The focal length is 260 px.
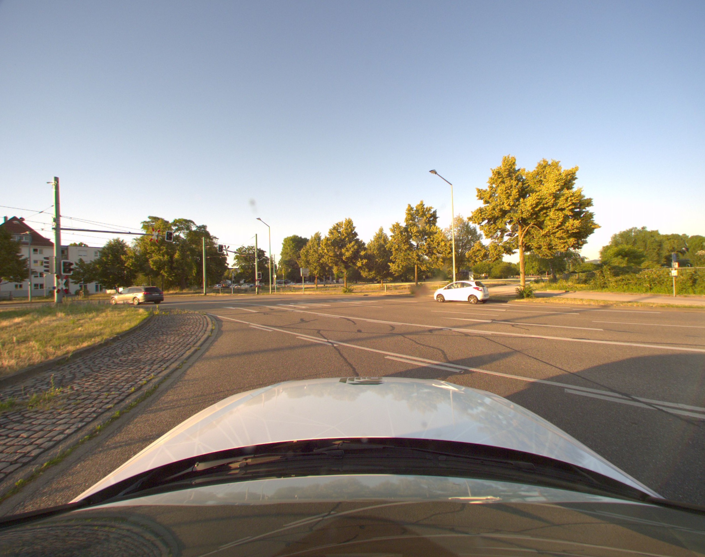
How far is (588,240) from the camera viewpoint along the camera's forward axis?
18.8m

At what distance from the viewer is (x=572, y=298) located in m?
17.7

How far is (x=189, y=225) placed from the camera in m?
46.8

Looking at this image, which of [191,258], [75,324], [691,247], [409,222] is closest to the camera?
[75,324]

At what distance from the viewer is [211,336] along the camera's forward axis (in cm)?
742

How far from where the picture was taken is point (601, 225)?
17.4 meters

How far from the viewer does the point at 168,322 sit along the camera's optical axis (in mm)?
9758

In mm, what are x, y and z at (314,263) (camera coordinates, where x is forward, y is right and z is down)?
(45712, -7514, -2363)

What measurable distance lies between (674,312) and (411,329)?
41.0 ft

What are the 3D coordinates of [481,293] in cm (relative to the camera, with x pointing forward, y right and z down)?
(1619, 761, 99)

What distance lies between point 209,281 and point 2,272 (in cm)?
2732

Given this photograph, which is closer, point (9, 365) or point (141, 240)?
point (9, 365)

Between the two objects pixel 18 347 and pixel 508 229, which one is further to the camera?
pixel 508 229

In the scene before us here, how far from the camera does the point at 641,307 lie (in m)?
13.1

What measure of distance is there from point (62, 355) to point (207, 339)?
2547 millimetres

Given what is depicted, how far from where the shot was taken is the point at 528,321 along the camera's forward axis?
9.41m

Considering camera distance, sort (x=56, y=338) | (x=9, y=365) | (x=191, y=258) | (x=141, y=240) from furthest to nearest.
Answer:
(x=191, y=258)
(x=141, y=240)
(x=56, y=338)
(x=9, y=365)

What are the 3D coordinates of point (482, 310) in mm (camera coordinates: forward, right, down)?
(13013, 6189, 1637)

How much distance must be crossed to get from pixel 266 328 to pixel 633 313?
14881 millimetres

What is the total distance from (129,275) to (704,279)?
7092cm

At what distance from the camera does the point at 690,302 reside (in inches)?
558

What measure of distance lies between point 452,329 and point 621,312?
9571mm
